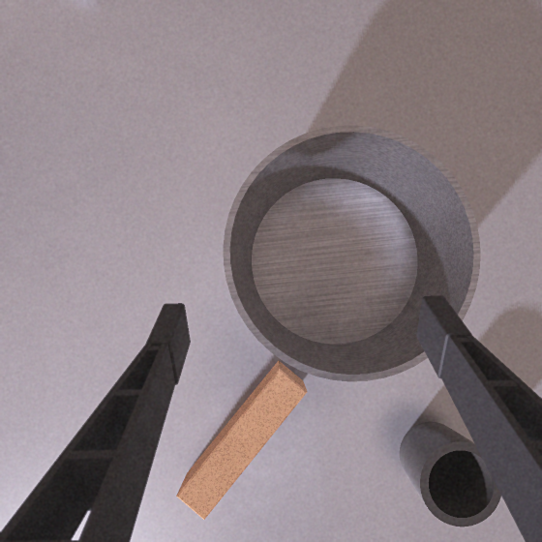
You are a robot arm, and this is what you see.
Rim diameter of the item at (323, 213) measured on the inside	10.8 centimetres
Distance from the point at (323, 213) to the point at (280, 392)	9.9 centimetres
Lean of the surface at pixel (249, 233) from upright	11°
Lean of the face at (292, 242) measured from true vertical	90°
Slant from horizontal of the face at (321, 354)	80°
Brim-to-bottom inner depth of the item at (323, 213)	4.7 centimetres
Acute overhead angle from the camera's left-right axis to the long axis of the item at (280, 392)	51°
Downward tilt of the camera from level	87°
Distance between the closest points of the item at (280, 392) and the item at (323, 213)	1.1 centimetres
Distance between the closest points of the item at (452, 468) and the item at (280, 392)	6.3 centimetres
